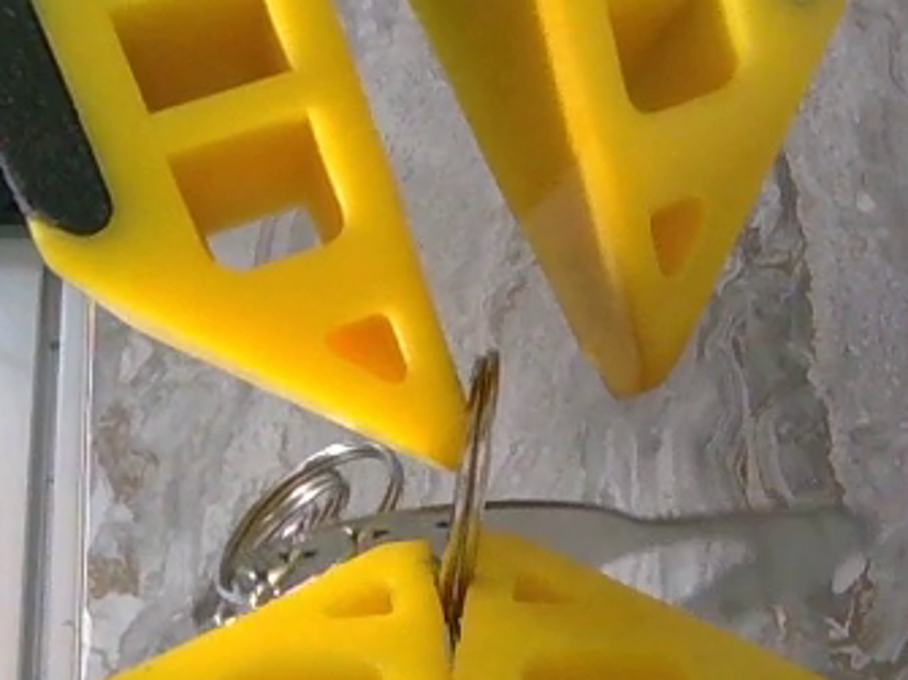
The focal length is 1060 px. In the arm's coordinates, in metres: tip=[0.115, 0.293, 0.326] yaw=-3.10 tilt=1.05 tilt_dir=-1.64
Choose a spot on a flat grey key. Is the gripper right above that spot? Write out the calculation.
Flat grey key: pixel (678, 529)
Where the gripper would land: (449, 596)
Error right in the image ≈ 0.148 m
Error up in the image ≈ 0.101 m
Image right, in the arm's axes = (cos(yaw), sin(yaw)) = (cos(-3.10), sin(-3.10)) = (-0.999, -0.042)
Image up, in the arm's axes = (-sin(yaw), cos(yaw)) = (0.042, -0.999)
Move = error right × image right + error up × image up = 0.148 × (-0.999, -0.042) + 0.101 × (0.042, -0.999) = (-0.144, -0.107) m
New position = tip + move = (0.115, 0.293) + (-0.144, -0.107) = (-0.029, 0.186) m
Length of the move = √((-0.144)² + (-0.107)²) = 0.179 m
Lined up (within 0.02 m)? 0.179 ≥ 0.02, so no
